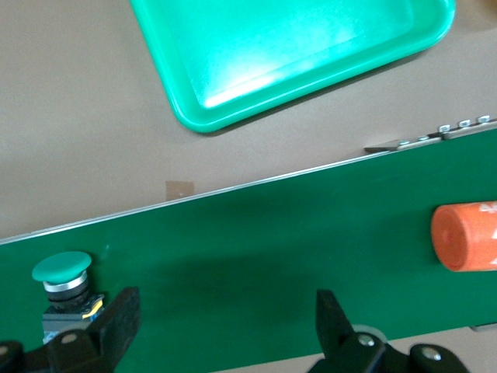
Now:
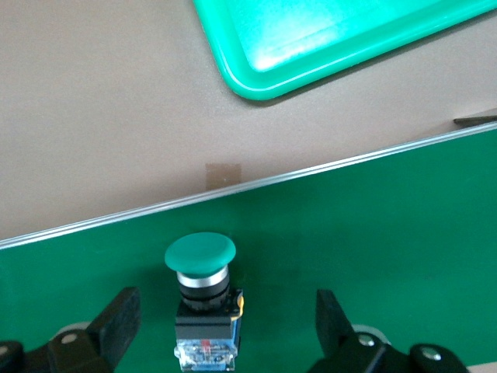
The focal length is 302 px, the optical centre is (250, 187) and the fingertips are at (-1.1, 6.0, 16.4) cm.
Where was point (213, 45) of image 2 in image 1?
[166, 90]
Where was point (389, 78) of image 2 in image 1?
[309, 115]
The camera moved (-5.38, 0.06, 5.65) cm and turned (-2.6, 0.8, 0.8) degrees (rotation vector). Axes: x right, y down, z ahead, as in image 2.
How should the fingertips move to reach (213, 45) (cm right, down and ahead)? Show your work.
Match in image 1: (166, 90)
Lens distortion: small
With the camera's turn undone = (166, 90) rotated by (2.6, -0.8, -0.8) degrees = (159, 75)
Parallax in x = 159 - 213 = -54 px
Pixels from centre = 159 - 250 = -91 px
Depth = (focal length × move right - pixels from centre × move ahead) / parallax = (302 × (-5.38) - (-91) × 5.65) / (-54) = (-1624.76 - (-514.15)) / (-54) = -1110.61 / (-54) = 20.6 cm
Right of the camera = (x - centre x) × depth / focal length = (213 - 250) × 20.6 / 302 = -2.5 cm
Down from the camera = (y - centre y) × depth / focal length = (45 - 187) × 20.6 / 302 = -9.7 cm
Offset = (right, down, depth) - fingertips = (-2.5, -9.7, 20.6) - (-1.1, 6.0, 16.4) = (-1.4, -15.7, 4.2) cm
Between the fingers? no
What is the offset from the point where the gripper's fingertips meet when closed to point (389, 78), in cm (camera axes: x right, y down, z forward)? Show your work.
Match in image 1: (309, 115)
Lens distortion: small
With the camera's turn undone = (309, 115) rotated by (2.6, -0.8, -0.8) degrees = (304, 100)
Parallax in x = 304 - 389 = -85 px
Pixels from centre = 304 - 250 = 54 px
Depth = (focal length × move right - pixels from centre × move ahead) / parallax = (302 × (-5.38) - 54 × 5.65) / (-85) = (-1624.76 - 305.1) / (-85) = -1929.86 / (-85) = 22.7 cm
Right of the camera ≈ 10.5 cm
Down from the camera ≈ -8.3 cm
Offset = (right, down, depth) - fingertips = (10.5, -8.3, 22.7) - (-1.1, 6.0, 16.4) = (11.6, -14.3, 6.3) cm
Between the fingers? no
